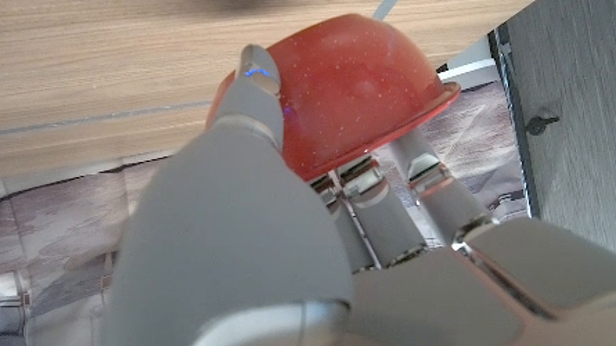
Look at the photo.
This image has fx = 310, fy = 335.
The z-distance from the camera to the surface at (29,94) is 35.0 centimeters.
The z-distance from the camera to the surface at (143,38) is 29.8 centimeters.
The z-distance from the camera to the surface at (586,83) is 143.4 centimeters.
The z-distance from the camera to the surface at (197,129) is 61.9 centimeters.
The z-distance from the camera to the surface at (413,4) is 34.9 centimeters.
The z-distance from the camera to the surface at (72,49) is 29.1 centimeters.
